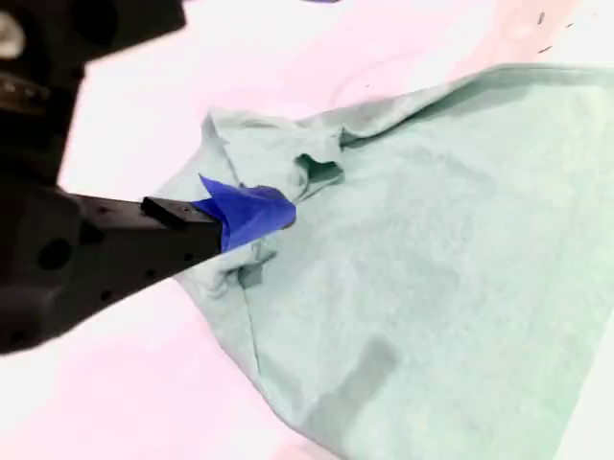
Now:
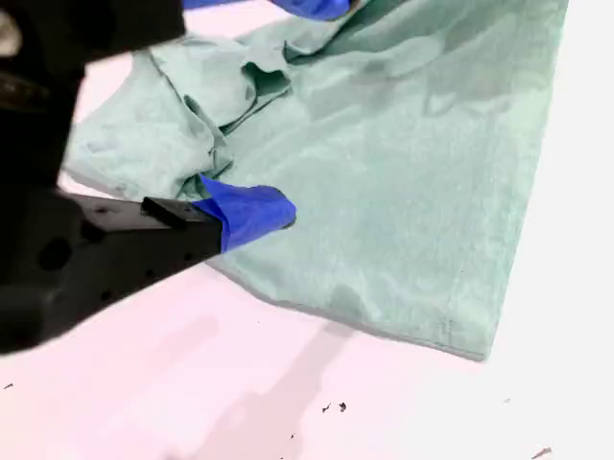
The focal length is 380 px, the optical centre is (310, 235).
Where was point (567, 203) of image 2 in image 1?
out of view
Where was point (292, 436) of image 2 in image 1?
out of view
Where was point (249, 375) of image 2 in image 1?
out of view
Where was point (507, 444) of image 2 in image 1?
out of view
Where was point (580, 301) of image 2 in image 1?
out of view
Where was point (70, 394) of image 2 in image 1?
out of view
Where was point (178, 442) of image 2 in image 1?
out of view
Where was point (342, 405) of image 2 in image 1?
out of view
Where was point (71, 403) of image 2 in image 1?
out of view
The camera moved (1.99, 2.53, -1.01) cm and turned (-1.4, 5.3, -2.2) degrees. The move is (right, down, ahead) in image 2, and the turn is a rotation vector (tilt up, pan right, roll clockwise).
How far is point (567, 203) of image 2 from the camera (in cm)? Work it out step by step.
Match in image 1: out of view, so can't triangulate
Estimated depth ~ 12.6 cm
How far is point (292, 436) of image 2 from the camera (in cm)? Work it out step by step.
Match in image 1: out of view, so can't triangulate
Estimated depth ~ 13.0 cm
